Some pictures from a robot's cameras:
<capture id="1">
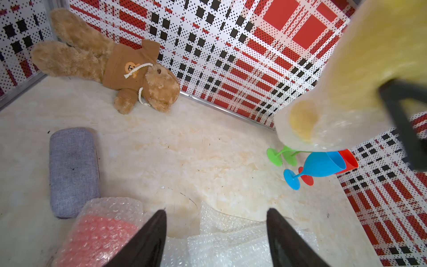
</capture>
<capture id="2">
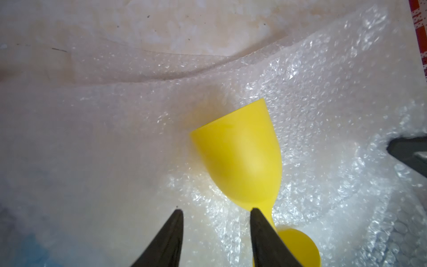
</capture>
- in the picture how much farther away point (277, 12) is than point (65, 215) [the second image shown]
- 0.099 m
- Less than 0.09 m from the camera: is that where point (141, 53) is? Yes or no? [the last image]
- No
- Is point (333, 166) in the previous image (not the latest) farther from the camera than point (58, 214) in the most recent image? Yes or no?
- Yes
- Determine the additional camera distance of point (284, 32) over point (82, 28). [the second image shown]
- 0.082 m
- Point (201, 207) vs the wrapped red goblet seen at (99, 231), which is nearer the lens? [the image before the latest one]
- The wrapped red goblet seen at (99, 231)
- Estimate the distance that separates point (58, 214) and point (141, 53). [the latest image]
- 0.199 m
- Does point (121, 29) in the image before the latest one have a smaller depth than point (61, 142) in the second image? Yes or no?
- No
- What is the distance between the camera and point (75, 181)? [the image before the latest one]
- 0.247 m
